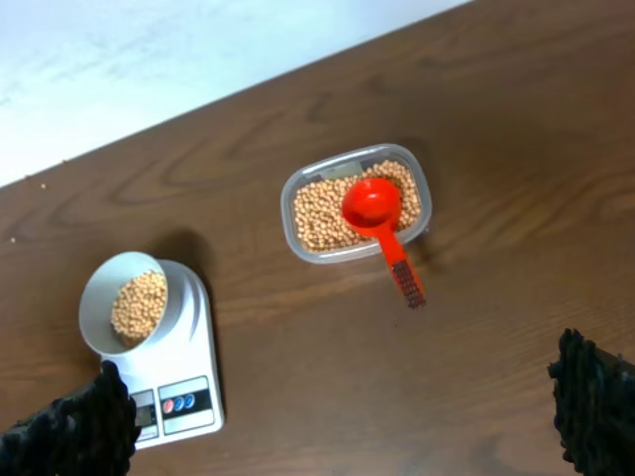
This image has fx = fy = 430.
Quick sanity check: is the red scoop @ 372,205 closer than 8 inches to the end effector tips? no
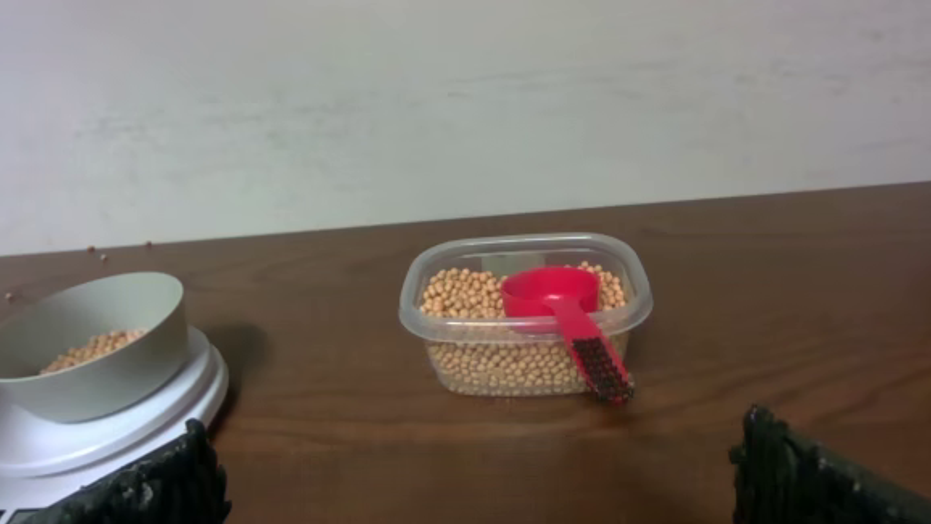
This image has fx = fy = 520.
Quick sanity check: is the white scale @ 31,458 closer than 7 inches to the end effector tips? no
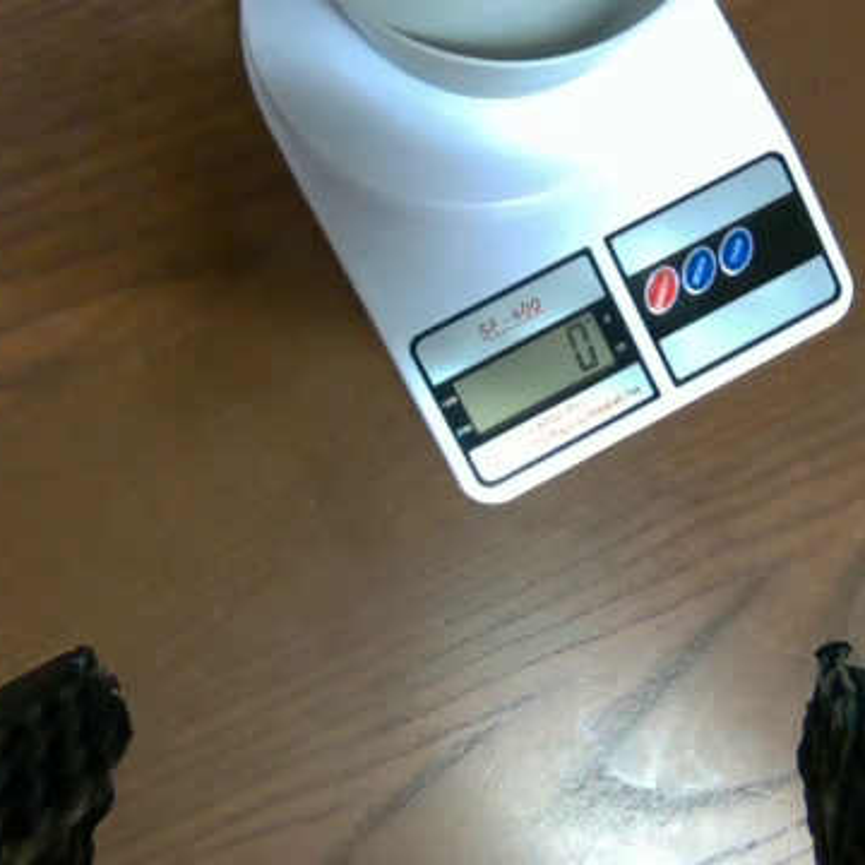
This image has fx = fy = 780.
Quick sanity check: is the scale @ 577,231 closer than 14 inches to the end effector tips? yes
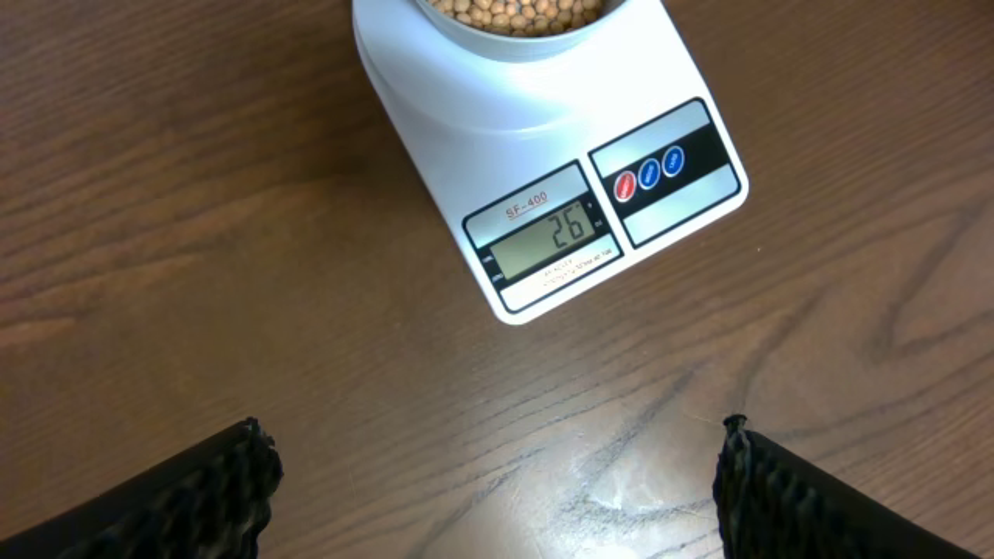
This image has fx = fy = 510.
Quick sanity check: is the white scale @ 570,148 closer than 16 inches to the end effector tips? yes
